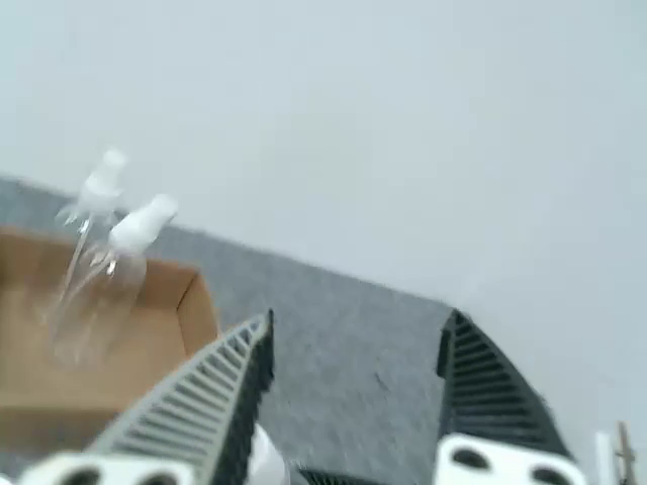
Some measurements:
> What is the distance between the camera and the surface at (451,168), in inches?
About 27 in.
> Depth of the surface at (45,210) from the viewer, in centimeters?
About 42 cm.
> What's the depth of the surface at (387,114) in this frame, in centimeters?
About 58 cm.
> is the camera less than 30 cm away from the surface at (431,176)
No.
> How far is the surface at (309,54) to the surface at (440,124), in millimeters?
About 218 mm.
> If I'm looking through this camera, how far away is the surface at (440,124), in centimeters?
About 62 cm.
